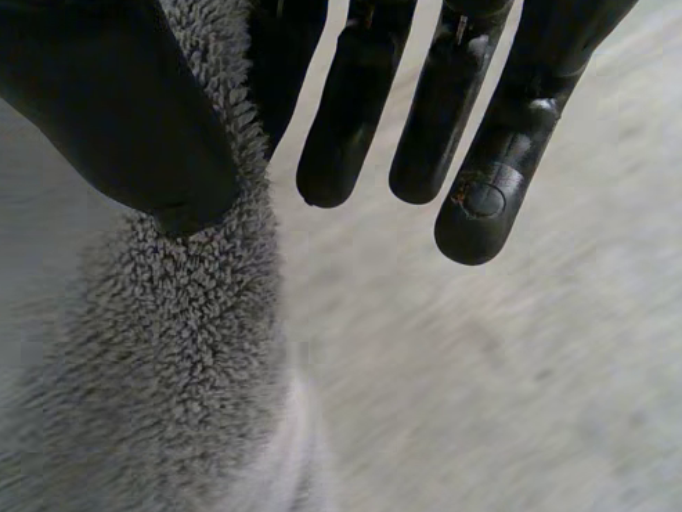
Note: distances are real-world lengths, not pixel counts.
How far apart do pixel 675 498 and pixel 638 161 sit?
0.371 meters

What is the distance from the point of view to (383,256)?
627 millimetres

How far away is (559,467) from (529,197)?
0.974 ft

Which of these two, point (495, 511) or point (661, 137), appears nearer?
point (495, 511)

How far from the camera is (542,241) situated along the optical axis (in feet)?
2.094

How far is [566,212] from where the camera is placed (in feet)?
2.125

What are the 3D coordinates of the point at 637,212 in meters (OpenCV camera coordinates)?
(0.342, -0.051, 0.651)

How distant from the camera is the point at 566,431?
593 millimetres

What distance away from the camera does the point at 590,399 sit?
60.1 centimetres

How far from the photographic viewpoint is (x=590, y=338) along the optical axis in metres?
0.616

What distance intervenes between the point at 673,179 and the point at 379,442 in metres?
0.459

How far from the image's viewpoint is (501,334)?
61.3 cm

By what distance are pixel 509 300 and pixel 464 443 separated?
16.3 cm

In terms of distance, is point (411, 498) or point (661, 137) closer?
point (411, 498)

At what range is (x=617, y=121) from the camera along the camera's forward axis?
0.677m

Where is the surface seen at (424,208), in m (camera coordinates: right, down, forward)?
(0.095, -0.055, 0.638)
